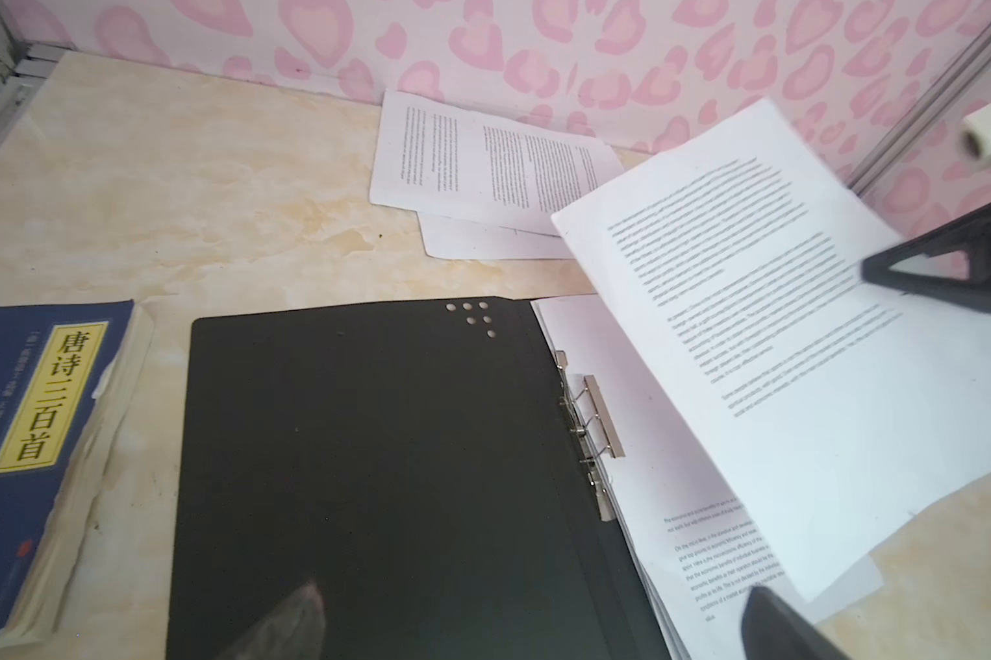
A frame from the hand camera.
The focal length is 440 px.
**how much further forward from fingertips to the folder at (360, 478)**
166 millimeters.

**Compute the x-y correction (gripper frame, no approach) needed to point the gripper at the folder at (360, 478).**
Left: 109 millimeters; down: 106 millimeters.

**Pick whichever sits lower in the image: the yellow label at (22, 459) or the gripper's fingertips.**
The gripper's fingertips.

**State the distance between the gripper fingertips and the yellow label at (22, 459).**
302 millimeters.

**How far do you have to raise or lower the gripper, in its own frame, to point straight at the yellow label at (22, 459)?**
Down: 60 millimeters.

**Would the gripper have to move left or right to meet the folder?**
Left.

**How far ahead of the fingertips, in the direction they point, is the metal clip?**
227 millimeters.

